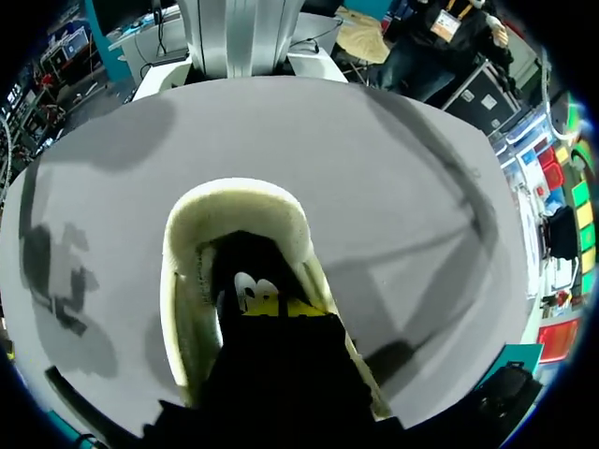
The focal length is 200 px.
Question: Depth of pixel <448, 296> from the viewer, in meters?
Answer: Around 0.187 meters.

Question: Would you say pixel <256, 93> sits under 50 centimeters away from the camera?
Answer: Yes.

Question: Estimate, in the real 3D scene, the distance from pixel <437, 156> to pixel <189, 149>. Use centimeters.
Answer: Around 36.6 centimeters.

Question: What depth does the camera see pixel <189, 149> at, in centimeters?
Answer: 18.3 centimeters.

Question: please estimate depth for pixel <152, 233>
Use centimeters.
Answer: Close to 15.3 centimeters.

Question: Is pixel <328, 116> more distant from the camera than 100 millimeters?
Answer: Yes.

